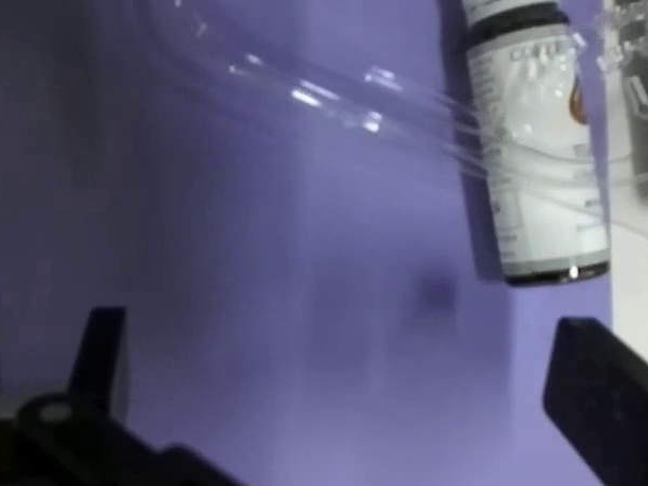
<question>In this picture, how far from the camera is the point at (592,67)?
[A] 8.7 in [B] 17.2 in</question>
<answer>A</answer>
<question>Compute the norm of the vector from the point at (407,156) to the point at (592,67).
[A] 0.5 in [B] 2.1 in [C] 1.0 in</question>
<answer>B</answer>
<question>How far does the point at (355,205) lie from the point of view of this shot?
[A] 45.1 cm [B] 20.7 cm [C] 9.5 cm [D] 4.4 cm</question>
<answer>B</answer>
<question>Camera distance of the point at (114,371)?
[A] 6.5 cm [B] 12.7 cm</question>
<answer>B</answer>
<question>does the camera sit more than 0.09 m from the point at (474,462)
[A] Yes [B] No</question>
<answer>A</answer>
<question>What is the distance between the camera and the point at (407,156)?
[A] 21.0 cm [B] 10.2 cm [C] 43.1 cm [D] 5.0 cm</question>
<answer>A</answer>
